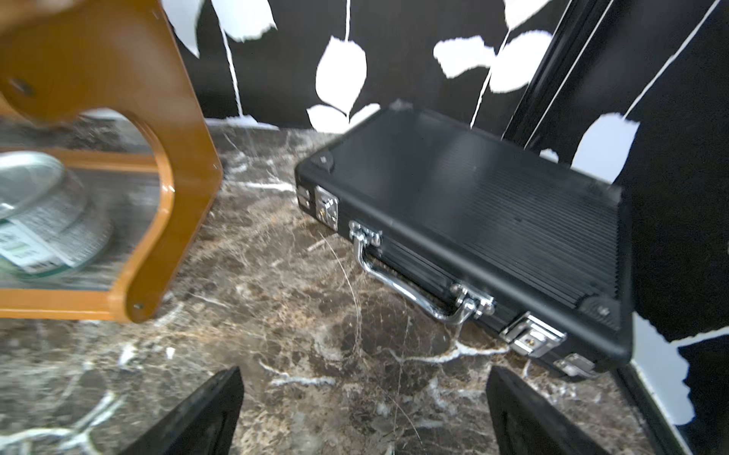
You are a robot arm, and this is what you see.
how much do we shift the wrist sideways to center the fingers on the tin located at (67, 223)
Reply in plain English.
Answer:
Something like 227 mm to the left.
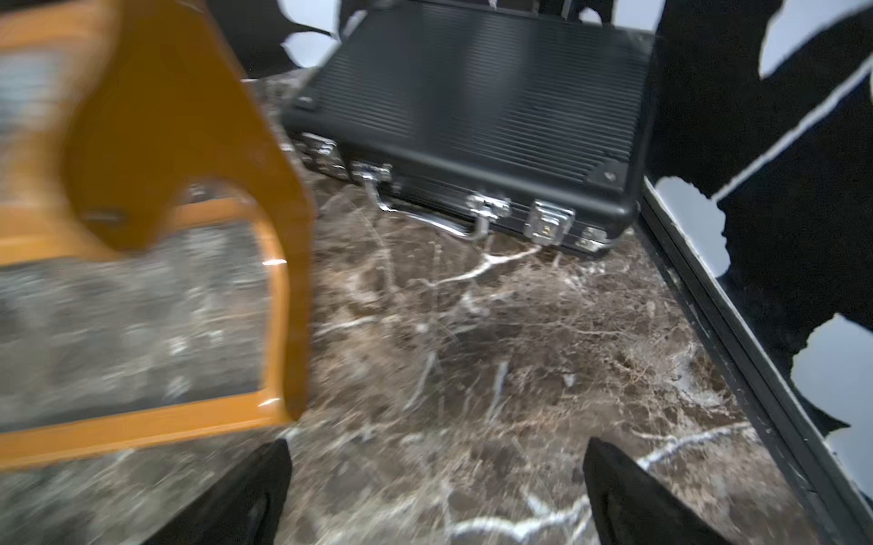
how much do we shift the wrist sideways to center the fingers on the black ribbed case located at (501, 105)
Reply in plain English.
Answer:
Something like 54 mm to the right.
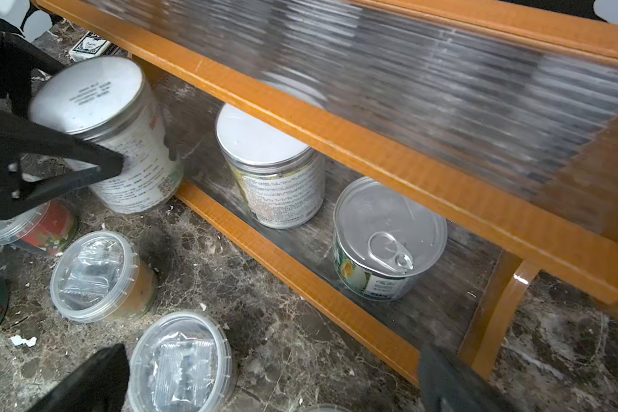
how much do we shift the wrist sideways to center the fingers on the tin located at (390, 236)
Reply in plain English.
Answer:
Something like 83 mm to the right.
